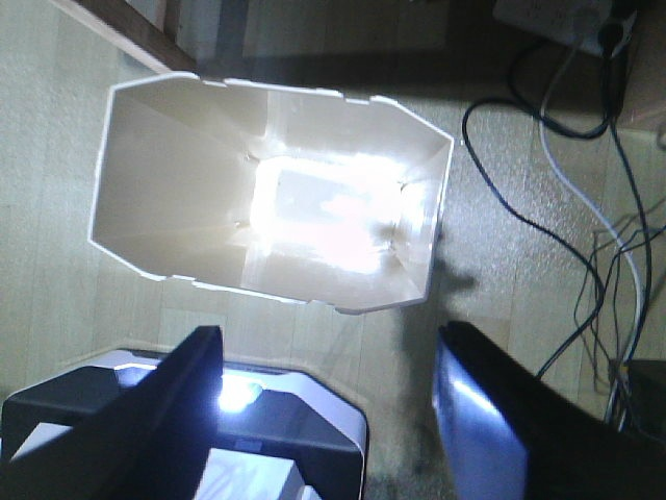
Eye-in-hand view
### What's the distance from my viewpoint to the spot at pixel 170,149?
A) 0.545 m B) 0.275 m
A

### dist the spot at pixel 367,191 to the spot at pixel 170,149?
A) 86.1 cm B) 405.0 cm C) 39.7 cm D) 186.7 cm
C

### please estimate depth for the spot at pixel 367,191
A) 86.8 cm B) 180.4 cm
A

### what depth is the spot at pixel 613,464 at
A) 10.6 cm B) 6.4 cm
B

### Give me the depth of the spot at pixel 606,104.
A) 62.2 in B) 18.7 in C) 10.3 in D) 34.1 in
D

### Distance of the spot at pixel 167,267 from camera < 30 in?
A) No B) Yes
B

